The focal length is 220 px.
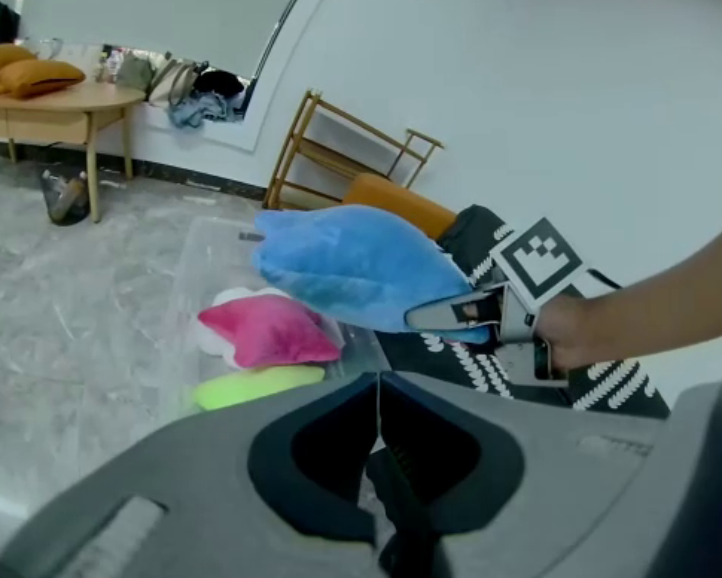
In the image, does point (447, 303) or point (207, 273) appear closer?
point (447, 303)

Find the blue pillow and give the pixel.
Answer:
(358, 271)

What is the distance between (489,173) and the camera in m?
0.993

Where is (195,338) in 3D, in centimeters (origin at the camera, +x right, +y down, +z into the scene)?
(-48.0, 15.3, 58.0)

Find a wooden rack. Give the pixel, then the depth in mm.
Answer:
(349, 151), 1251 mm

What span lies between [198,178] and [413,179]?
49.52 inches

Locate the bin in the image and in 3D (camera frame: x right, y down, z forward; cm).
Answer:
(207,255), at (-47.9, -9.4, 62.7)

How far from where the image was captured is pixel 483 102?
97.2 cm

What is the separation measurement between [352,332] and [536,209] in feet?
3.236

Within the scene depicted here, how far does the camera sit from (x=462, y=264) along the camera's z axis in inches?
38.89

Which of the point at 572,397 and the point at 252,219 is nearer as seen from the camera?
the point at 572,397

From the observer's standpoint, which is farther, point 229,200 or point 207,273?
point 229,200

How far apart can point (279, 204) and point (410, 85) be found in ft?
3.540

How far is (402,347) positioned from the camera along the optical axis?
51.8cm

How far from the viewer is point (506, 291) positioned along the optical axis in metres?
0.161

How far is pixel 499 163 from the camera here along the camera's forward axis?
3.085 feet

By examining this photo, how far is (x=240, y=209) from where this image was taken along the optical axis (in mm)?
1170

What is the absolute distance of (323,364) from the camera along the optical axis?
68.3cm

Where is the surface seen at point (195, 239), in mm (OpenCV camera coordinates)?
(-425, -117, 500)

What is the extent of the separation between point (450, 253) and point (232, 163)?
129.0 cm
